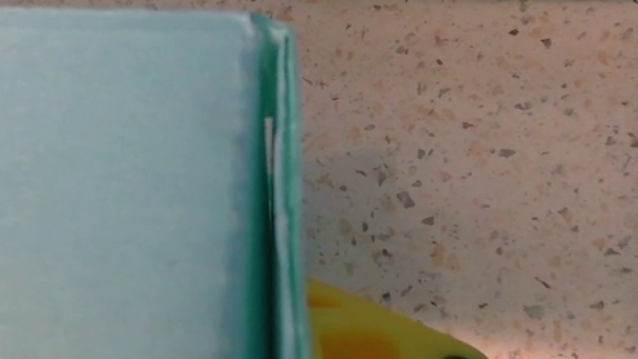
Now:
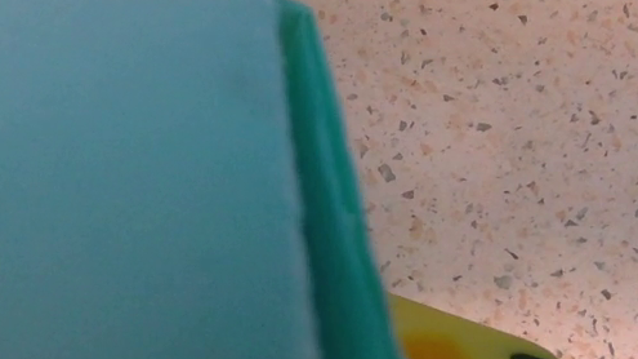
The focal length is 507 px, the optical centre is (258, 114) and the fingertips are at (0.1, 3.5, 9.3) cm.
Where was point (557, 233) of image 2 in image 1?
[595, 262]
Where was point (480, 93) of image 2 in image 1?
[501, 119]
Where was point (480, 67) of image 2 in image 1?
[500, 93]
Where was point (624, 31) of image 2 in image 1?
out of view
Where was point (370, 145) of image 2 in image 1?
[388, 173]
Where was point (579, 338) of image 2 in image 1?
out of view
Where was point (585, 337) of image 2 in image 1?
out of view
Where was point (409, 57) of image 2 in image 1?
[425, 87]
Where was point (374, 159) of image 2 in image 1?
[393, 186]
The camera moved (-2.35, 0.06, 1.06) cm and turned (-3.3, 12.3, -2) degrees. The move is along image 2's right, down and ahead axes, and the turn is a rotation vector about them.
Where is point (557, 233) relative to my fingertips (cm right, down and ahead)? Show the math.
Same point in image 1: (595, 262)
Lens distortion: small
With the camera's turn undone = (595, 262) rotated by (3.3, -12.3, 2) degrees = (448, 226)
Disparity in x = 448 - 557 = -109 px
Pixels from centre = 448 - 258 = 190 px
Depth = (focal length * move right - pixels from centre * move ahead) / disparity = (507 * (-2.35) - 190 * 1.06) / (-109) = (-1191.45 - 201.4) / (-109) = -1392.85 / (-109) = 12.8 cm
Right of the camera ≈ 7.7 cm
Down from the camera ≈ 3.0 cm
From the fingertips = (right, down, depth) - fingertips = (7.7, 3.0, 12.8) - (0.1, 3.5, 9.3) = (7.6, -0.5, 3.5) cm
If I closed now, would that point be between the fingertips? no
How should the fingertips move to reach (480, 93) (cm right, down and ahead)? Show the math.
Same point in image 1: (501, 119)
Lens distortion: small
With the camera's turn undone = (501, 119) rotated by (3.3, -12.3, 2) degrees = (378, 96)
Disparity in x = 378 - 480 = -102 px
Pixels from centre = 378 - 258 = 120 px
Depth = (focal length * move right - pixels from centre * move ahead) / disparity = (507 * (-2.35) - 120 * 1.06) / (-102) = (-1191.45 - 127.2) / (-102) = -1318.65 / (-102) = 12.9 cm
Right of the camera = (x - centre x) * depth / focal length = (480 - 258) * 12.9 / 507 = 5.6 cm
Down from the camera = (y - centre y) * depth / focal length = (93 - 114) * 12.9 / 507 = -0.5 cm
From the fingertips = (right, down, depth) - fingertips = (5.6, -0.5, 12.9) - (0.1, 3.5, 9.3) = (5.5, -4.0, 3.6) cm
If I closed now, would that point be between the fingertips? no
